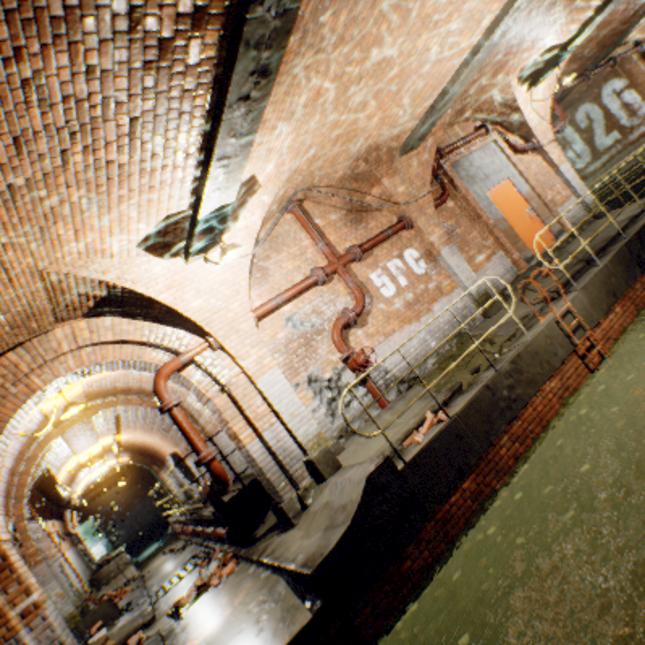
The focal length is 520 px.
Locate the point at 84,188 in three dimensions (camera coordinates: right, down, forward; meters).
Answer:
(-2.42, -1.42, 5.62)

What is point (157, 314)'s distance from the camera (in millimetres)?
8888

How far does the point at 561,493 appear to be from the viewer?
307 inches

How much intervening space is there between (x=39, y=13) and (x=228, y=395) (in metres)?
6.42

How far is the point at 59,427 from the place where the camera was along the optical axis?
13.9 metres

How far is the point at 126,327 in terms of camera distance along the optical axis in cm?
875

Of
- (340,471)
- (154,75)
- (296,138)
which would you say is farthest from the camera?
(340,471)

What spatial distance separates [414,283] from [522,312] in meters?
2.35

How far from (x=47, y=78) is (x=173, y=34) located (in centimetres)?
100

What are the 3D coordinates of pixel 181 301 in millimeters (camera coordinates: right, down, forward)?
(-2173, -373, 8533)

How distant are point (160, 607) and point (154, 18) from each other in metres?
11.7

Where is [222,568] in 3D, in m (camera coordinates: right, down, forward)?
(-1.84, 4.67, 10.61)

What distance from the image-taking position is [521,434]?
26.0ft

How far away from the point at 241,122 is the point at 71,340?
4819mm

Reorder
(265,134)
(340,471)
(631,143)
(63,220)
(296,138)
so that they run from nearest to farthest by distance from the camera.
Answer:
(63,220), (265,134), (296,138), (340,471), (631,143)

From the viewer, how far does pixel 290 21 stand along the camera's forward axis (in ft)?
14.4

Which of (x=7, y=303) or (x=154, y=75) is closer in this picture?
(x=154, y=75)

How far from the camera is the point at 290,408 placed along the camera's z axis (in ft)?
29.8

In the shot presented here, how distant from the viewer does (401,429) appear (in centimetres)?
867

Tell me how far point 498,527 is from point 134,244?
21.0 feet

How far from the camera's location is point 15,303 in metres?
7.15

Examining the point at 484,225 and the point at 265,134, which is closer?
the point at 265,134

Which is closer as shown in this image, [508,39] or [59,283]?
[59,283]
